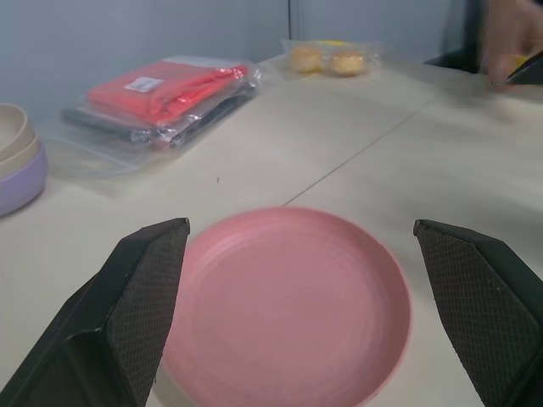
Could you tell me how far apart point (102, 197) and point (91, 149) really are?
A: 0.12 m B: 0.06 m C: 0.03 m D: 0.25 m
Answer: A: 0.12 m
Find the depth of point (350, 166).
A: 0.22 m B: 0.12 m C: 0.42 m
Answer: C: 0.42 m
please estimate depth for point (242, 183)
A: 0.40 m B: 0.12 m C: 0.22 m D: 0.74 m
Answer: A: 0.40 m
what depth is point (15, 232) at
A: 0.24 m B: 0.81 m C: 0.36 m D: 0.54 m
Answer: C: 0.36 m
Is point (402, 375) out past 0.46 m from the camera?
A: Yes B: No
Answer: B: No
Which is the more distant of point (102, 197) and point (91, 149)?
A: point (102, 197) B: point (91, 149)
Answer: B: point (91, 149)
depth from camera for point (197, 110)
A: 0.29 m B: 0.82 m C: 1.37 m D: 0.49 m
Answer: D: 0.49 m
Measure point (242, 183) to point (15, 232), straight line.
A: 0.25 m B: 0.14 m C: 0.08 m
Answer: A: 0.25 m
